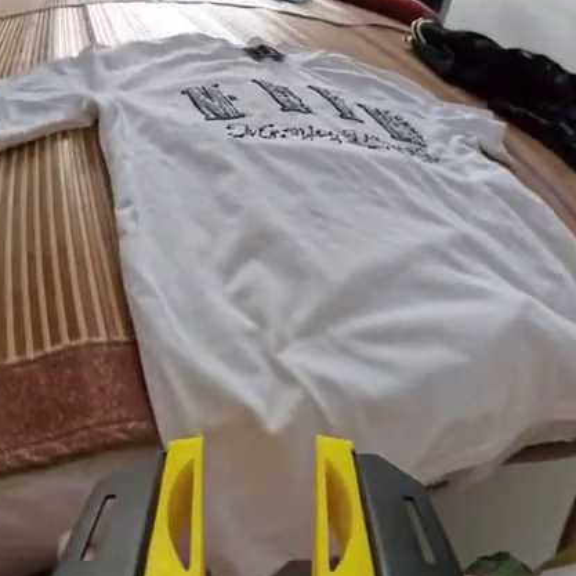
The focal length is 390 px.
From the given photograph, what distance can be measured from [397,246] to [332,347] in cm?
14.0

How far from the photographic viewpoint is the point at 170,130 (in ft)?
1.371

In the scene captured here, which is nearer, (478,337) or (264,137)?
(478,337)

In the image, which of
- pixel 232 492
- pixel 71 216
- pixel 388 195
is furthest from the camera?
pixel 388 195

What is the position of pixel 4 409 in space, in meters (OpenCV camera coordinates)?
(-0.162, 0.056, 0.179)

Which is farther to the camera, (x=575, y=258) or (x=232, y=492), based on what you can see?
(x=575, y=258)

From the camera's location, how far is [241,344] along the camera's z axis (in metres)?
0.256

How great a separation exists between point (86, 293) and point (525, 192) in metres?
0.597

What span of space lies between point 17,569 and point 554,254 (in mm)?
682

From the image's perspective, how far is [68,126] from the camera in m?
0.393

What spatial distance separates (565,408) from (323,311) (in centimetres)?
34.4

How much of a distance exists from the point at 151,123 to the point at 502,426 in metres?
0.484

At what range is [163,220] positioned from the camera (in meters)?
0.319

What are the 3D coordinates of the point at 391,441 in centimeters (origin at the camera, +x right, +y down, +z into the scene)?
(7.7, 10.5, 26.0)

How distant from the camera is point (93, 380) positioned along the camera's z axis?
208 millimetres

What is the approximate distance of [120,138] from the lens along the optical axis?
14.71 inches

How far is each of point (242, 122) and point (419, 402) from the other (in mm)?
376

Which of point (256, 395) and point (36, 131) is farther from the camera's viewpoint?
point (36, 131)

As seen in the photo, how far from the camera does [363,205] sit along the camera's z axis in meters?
0.401

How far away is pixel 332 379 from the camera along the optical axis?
0.258 m

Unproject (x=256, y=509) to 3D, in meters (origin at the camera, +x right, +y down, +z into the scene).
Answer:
(-0.019, 0.133, 0.209)

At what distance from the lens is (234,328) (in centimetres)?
26.3

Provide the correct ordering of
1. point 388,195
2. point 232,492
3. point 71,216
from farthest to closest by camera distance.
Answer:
point 388,195 > point 71,216 > point 232,492
